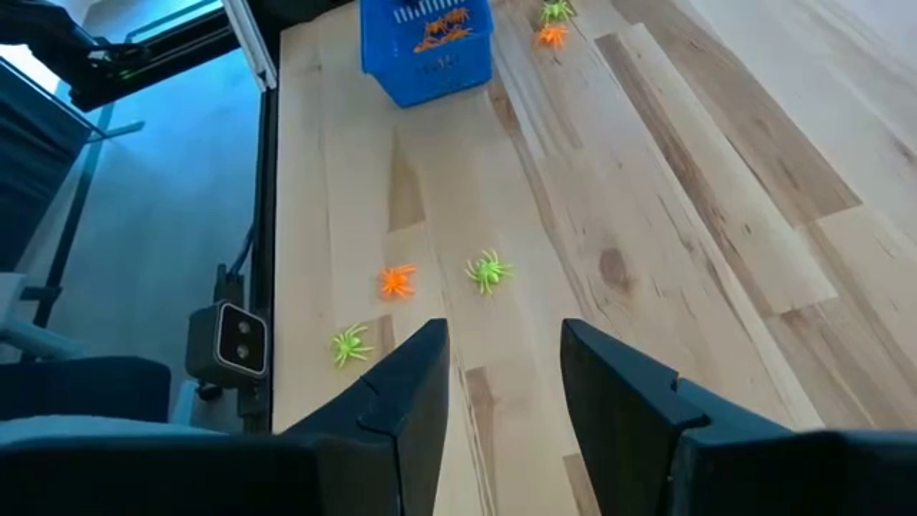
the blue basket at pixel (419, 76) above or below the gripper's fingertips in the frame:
Above
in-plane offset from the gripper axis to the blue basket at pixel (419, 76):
Left 0.053 m, then up 0.061 m
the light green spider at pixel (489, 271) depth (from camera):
0.327 m
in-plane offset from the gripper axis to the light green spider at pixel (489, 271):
Right 0.004 m, then down 0.068 m
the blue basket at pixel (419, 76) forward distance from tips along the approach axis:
0.333 m
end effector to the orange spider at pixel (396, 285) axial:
0.216 m
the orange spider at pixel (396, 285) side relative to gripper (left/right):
Left
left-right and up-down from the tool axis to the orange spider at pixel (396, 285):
Left 0.063 m, then down 0.083 m
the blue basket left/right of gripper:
Left
